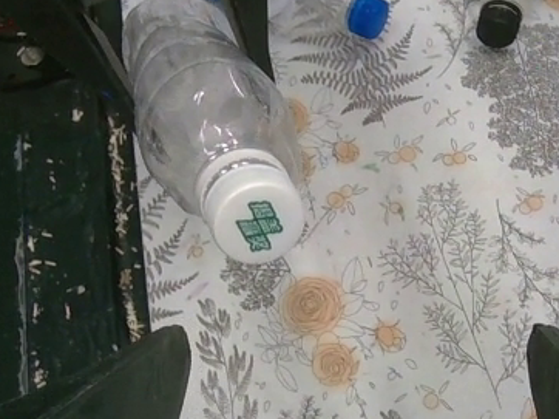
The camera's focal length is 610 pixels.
(1) Which is positioned closer to the gripper's fingertips, the white cap @ 247,194 or the bottle cap @ 498,23?
A) the white cap
B) the bottle cap
Solution: A
(2) Direction in the image for moving the blue cap @ 368,11 to the white cap @ 247,194? Choose up or down.
A) down
B) up
Solution: A
(3) The white cap @ 247,194 is fixed in place; which horizontal direction should the blue cap @ 368,11 be shifted to reach it?
A) left
B) right
Solution: A
(4) Destination is the blue cap @ 368,11. Moving the white cap @ 247,194 there: closer to the camera or farther from the camera?
A) closer
B) farther
Solution: B
